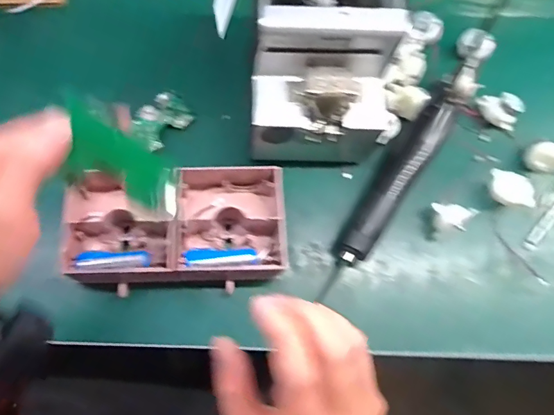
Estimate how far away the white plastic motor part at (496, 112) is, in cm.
48.1
